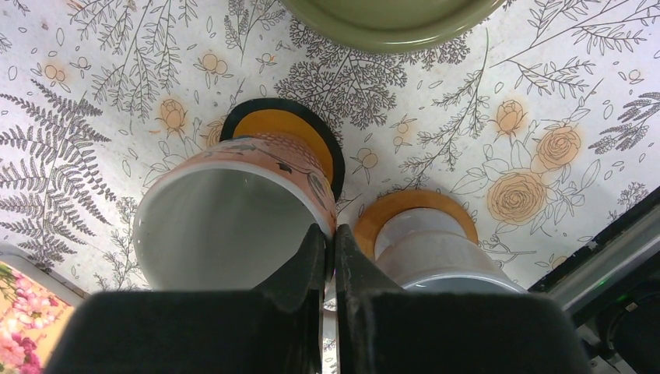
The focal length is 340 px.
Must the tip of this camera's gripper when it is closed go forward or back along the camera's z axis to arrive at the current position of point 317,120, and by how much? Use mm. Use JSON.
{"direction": "forward", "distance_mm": 71}

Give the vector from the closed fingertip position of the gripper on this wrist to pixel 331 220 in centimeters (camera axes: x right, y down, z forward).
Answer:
(0.0, -0.6, -1.4)

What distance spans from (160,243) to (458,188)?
7.22 inches

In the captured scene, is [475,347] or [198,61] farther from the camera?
[198,61]

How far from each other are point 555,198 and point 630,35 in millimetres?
103

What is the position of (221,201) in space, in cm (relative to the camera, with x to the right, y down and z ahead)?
(-5.9, 0.6, 17.8)

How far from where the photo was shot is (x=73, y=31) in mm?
212

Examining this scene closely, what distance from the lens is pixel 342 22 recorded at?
190 millimetres

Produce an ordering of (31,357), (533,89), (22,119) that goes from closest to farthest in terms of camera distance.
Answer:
(533,89), (22,119), (31,357)

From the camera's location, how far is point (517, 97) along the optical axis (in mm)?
208

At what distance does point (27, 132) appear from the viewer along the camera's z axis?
0.775 ft

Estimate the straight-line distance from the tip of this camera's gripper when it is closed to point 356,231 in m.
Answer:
0.10

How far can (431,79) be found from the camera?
0.21 m

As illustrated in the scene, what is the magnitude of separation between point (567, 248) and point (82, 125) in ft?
1.17

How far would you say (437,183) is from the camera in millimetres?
230

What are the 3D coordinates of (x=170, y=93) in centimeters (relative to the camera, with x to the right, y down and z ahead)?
(-10.7, -6.4, 22.1)

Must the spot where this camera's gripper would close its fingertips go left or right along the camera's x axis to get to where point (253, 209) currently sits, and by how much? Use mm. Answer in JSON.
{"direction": "left", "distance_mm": 46}

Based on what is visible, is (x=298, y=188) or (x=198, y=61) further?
(x=198, y=61)

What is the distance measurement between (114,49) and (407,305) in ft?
0.84

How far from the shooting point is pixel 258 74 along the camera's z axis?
21.4 centimetres

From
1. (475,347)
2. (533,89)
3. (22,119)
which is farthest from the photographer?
(22,119)

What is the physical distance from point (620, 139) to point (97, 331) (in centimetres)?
27.8

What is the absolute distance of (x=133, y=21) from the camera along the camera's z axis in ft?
0.68

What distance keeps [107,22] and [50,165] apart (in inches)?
4.47

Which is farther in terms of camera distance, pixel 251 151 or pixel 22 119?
pixel 22 119

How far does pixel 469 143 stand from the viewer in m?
0.22

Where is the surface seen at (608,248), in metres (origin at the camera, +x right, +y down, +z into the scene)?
(0.208, 0.043, 0.252)
